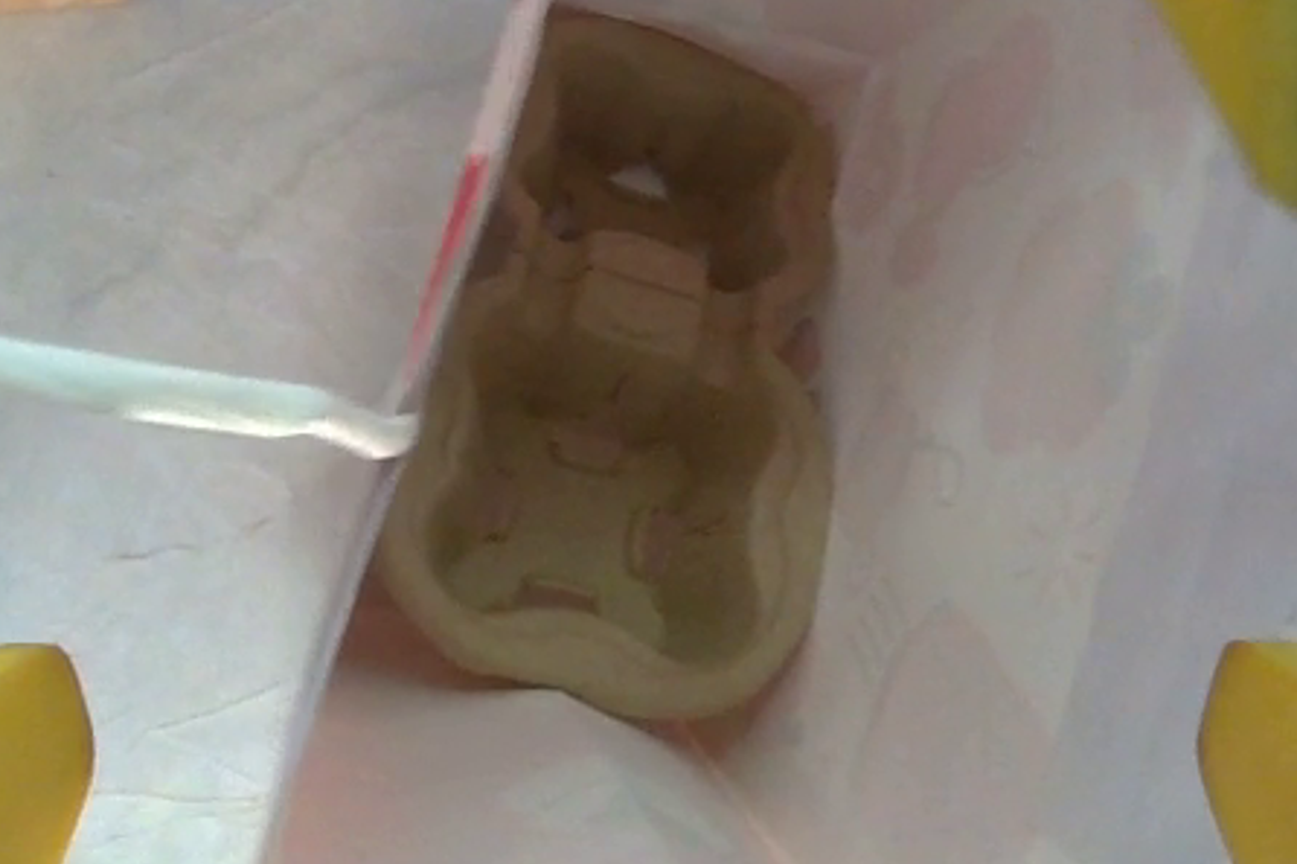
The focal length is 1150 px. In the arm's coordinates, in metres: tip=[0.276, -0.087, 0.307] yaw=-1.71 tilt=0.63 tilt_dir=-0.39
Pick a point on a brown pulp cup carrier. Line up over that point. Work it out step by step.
Brown pulp cup carrier: pixel (629, 397)
Going straight down, the gripper lands at: (491, 534)
Gap right in the image: about 0.037 m
Gap up in the image: about 0.037 m
Image right, in the arm's axes = (cos(yaw), sin(yaw)) = (cos(-1.71), sin(-1.71)) = (-0.139, -0.990)
Image up, in the arm's axes = (-sin(yaw), cos(yaw)) = (0.990, -0.139)
Move = gap right * image right + gap up * image up = 0.037 * (-0.139, -0.990) + 0.037 * (0.990, -0.139) = (0.031, -0.042) m
New position = tip + move = (0.276, -0.087) + (0.031, -0.042) = (0.307, -0.129) m
Distance to move = sqrt(0.031^2 + (-0.042)^2) = 0.052 m
Lined up to begin with (within 0.02 m)? 0.052 >= 0.02, so no
